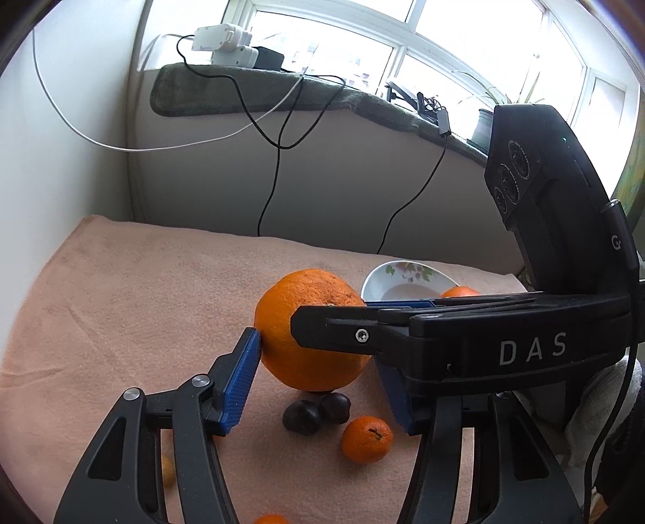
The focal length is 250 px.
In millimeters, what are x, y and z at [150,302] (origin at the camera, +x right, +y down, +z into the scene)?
(-152, 31, 187)

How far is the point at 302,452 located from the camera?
0.14 meters

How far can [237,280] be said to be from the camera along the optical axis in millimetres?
237

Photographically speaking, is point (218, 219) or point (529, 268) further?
point (218, 219)

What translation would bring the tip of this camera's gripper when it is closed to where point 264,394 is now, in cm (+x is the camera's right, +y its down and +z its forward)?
(-4.0, 6.1, 3.7)

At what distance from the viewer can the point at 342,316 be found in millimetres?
93

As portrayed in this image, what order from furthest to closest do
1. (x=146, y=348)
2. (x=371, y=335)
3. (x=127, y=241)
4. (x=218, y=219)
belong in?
(x=218, y=219), (x=127, y=241), (x=146, y=348), (x=371, y=335)

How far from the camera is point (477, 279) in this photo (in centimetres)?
37.8

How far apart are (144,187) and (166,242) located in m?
0.21

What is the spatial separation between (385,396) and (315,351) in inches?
4.73

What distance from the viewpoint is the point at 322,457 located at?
141mm

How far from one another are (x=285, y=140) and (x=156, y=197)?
253 millimetres

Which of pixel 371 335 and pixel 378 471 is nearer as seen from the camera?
pixel 371 335

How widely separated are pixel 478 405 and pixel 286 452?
13.6cm

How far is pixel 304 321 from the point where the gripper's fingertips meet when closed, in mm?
31

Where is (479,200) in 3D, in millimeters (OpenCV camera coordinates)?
(368, -155, 465)

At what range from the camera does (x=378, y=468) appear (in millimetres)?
140

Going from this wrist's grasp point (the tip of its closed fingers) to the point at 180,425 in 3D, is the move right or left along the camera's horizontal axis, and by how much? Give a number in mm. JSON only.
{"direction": "left", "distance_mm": 39}

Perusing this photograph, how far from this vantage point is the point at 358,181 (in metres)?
0.40

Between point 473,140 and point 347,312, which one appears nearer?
point 347,312

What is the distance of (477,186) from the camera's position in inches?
17.29

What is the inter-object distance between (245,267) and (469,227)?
1.724 feet

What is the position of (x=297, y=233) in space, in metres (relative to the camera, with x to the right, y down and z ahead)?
(-0.038, -0.065, 0.456)

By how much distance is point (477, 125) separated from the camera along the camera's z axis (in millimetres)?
464

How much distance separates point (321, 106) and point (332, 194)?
0.503ft

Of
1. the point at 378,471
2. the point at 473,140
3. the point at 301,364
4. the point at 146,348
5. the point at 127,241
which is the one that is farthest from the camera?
the point at 473,140

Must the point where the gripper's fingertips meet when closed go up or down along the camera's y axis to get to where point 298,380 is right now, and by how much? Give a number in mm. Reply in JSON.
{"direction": "down", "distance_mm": 23}
